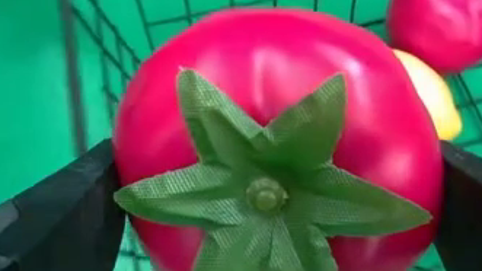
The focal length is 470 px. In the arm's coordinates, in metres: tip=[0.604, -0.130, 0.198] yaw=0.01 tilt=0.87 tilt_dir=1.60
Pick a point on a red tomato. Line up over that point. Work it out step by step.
Red tomato: at (278, 168)
Going straight down, the gripper lands at: (287, 165)
Offset right in the picture ≈ -0.003 m
Offset up in the picture ≈ -0.009 m
Picture right, in the arm's axes = (cos(yaw), sin(yaw)) = (cos(0.01), sin(0.01)) = (1.000, 0.010)
Picture up, in the arm's axes = (-sin(yaw), cos(yaw)) = (-0.010, 1.000)
Move = offset right * picture right + offset up * picture up = -0.003 * (1.000, 0.010) + (-0.009) * (-0.010, 1.000) = (-0.003, -0.009) m
Target = tip + move = (0.604, -0.130) + (-0.003, -0.009) = (0.601, -0.139) m
Length of the move = sqrt((-0.003)^2 + (-0.009)^2) = 0.009 m
Lined up to begin with (within 0.02 m)? 0.009 < 0.02, so yes
